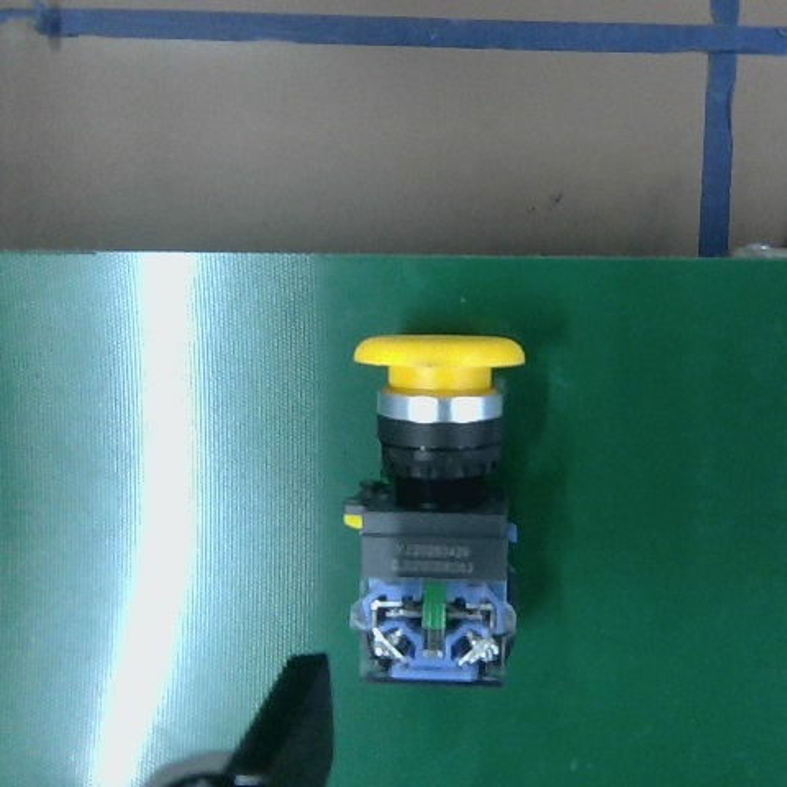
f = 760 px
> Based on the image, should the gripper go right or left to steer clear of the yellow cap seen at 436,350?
right
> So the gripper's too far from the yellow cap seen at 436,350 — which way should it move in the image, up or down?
up
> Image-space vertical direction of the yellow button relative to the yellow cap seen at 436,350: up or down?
down
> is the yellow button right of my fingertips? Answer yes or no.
no
